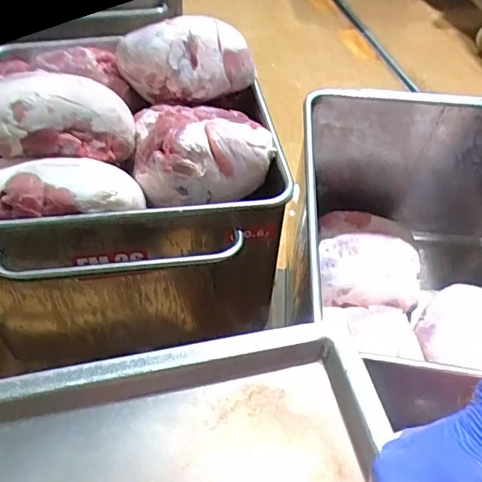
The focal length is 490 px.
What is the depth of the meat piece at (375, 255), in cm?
132.0
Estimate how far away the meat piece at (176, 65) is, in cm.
108.9
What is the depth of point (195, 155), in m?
0.947
